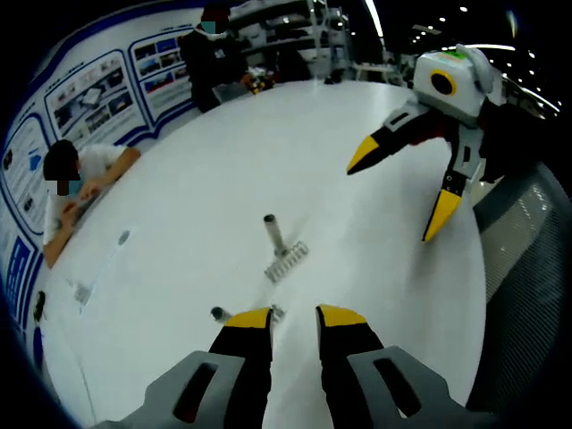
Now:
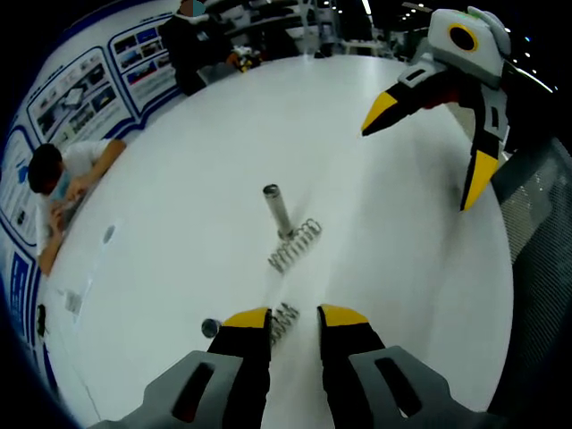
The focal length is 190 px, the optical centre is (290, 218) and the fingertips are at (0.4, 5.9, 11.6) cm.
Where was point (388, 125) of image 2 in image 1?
[370, 166]
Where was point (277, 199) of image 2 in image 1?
[274, 226]
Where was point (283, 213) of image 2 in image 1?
[278, 236]
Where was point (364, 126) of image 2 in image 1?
[349, 166]
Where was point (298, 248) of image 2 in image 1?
[289, 265]
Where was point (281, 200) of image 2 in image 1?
[277, 226]
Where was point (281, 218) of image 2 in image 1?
[276, 241]
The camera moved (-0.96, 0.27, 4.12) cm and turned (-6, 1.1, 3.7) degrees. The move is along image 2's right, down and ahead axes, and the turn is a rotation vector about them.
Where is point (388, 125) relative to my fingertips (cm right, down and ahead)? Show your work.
Match in image 1: (370, 166)
Lens distortion: too large to triangulate
Depth by eye ≈ 13.8 cm
Right of the camera ≈ 8.7 cm
Down from the camera ≈ -8.3 cm
Offset = (right, down, depth) - fingertips = (8.7, -8.3, 13.8) - (0.4, 5.9, 11.6) = (8.3, -14.2, 2.2) cm
If I closed now, would that point be between the fingertips? no
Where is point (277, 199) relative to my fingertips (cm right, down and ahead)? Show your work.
Match in image 1: (274, 226)
Lens distortion: small
Corrected for the turn = (274, 226) rotated by (6, -1.1, -3.7) degrees = (270, 207)
Parallax in y = 207 - 199 = 8 px, too small to triangulate
Depth by eye ≈ 13.0 cm
Right of the camera = (x - centre x) * depth / focal length = (277 - 290) * 13.0 / 190 = -0.9 cm
Down from the camera = (y - centre y) * depth / focal length = (199 - 218) * 13.0 / 190 = -1.3 cm
Offset = (right, down, depth) - fingertips = (-0.9, -1.3, 13.0) - (0.4, 5.9, 11.6) = (-1.3, -7.2, 1.4) cm
If I closed now, would that point be between the fingertips? no
